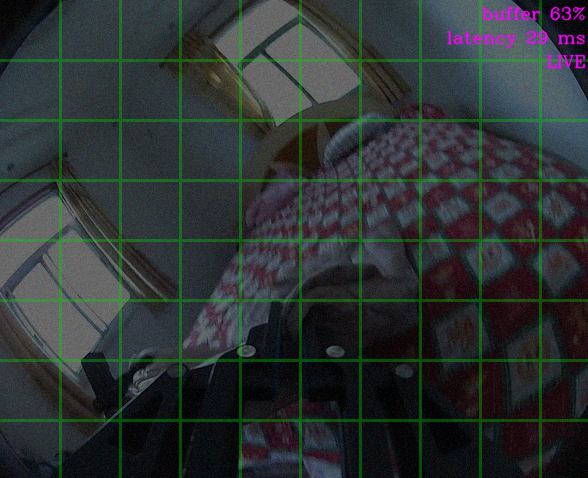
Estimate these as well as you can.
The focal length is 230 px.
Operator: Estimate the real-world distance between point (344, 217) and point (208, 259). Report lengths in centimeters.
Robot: 182.2 cm
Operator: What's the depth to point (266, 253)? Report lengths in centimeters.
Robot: 105.0 cm
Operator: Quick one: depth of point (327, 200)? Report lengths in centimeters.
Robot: 100.0 cm
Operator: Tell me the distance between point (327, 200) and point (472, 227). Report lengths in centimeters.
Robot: 73.4 cm
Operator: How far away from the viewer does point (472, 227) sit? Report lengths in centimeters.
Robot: 30.6 cm
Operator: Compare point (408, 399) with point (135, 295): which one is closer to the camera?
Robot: point (408, 399)
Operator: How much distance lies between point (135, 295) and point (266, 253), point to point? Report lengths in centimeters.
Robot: 133.2 cm
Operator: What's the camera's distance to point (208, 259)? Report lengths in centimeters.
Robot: 225.7 cm
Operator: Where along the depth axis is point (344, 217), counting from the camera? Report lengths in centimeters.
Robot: 74.5 cm
